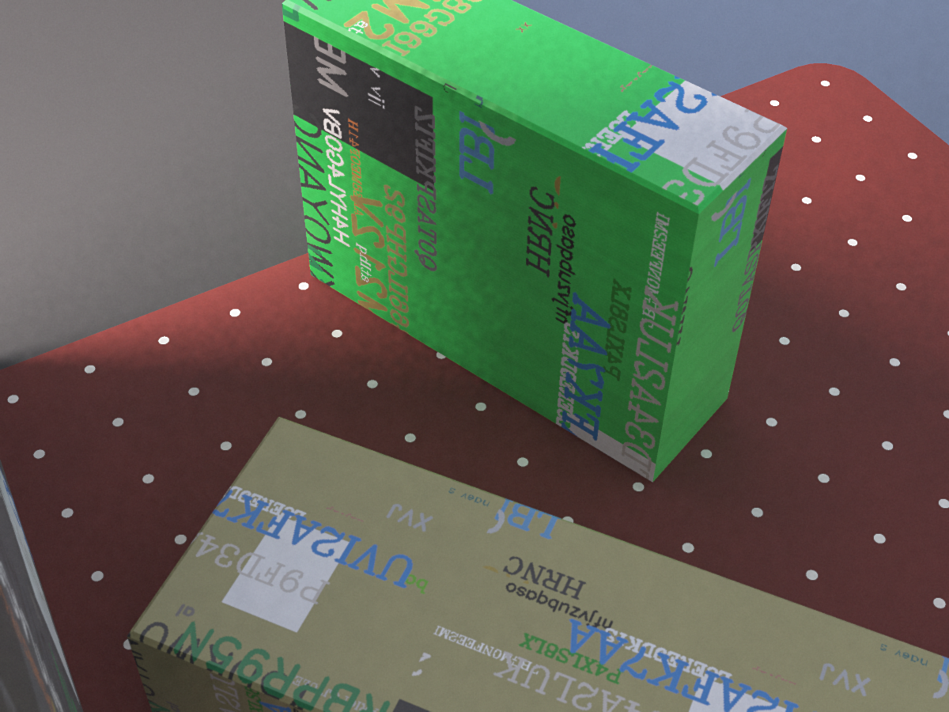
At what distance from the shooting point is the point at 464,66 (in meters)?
0.26

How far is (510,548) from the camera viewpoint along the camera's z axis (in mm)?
232

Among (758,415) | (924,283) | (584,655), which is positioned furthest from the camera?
(924,283)

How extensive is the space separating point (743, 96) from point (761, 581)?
150 mm

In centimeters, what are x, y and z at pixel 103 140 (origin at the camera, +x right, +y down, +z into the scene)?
(-9.4, -5.4, 35.6)

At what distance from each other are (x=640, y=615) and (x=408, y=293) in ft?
0.34

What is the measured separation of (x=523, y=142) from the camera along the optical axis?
9.76 inches

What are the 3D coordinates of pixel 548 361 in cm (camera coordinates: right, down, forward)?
(1.5, 0.1, 28.3)

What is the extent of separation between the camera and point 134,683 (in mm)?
254

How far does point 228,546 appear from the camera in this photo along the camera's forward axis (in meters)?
0.23

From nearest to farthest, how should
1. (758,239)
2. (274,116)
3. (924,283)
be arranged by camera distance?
(758,239) → (924,283) → (274,116)

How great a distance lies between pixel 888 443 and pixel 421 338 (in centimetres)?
10.1

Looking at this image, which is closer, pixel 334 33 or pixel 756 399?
pixel 334 33

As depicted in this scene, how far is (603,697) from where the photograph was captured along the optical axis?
21.4cm

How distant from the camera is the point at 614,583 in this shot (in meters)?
0.23

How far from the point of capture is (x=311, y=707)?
21.2 centimetres

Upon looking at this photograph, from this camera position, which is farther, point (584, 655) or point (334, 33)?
point (334, 33)

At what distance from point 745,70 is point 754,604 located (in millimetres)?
505

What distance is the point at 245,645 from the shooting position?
0.22 meters

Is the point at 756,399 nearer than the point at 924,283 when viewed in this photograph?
Yes

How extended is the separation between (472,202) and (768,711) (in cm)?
10.9

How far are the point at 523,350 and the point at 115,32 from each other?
0.17 metres

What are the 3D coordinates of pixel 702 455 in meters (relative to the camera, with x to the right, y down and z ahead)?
(0.047, 0.020, 0.290)
